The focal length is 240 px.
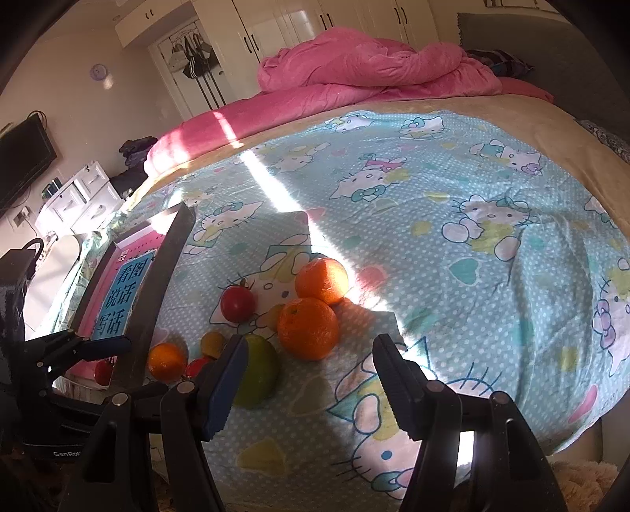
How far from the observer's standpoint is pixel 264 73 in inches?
27.69

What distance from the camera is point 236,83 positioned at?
6.093ft

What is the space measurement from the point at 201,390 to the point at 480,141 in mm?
461

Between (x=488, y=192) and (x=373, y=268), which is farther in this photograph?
(x=488, y=192)

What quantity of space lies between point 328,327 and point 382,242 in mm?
99

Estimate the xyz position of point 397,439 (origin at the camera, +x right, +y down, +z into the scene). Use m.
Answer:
(0.049, 0.094, 0.109)

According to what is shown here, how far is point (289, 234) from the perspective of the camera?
258 millimetres

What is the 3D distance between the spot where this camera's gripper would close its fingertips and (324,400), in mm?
42

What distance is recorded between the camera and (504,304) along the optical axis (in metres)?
0.131

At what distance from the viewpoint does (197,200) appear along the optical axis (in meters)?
0.411

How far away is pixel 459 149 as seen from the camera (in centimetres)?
27.9

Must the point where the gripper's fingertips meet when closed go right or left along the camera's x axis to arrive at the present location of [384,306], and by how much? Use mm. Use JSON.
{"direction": "right", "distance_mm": 49}

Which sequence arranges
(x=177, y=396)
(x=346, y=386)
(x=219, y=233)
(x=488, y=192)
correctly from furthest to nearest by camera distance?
1. (x=219, y=233)
2. (x=488, y=192)
3. (x=346, y=386)
4. (x=177, y=396)

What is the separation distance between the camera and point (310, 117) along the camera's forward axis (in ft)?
1.896

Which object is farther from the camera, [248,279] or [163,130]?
[163,130]

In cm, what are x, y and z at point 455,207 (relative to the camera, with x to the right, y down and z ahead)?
(14.8, -7.1, 21.2)

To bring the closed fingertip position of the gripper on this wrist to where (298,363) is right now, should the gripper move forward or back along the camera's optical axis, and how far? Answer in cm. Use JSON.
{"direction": "forward", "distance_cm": 3.2}

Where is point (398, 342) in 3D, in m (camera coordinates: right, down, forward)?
(0.055, 0.043, 0.143)

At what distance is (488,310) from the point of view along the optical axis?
0.436ft

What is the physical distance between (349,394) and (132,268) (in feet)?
1.267

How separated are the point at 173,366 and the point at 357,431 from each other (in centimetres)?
15.6

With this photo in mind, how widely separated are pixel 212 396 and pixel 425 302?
0.141 metres

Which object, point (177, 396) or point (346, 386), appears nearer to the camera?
point (177, 396)

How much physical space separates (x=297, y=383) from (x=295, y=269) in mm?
106

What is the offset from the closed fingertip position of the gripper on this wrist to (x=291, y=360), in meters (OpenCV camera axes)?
(-0.016, 0.024, 0.035)

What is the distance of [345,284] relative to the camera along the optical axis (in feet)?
0.571

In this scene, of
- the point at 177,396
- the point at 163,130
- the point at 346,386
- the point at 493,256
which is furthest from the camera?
the point at 163,130
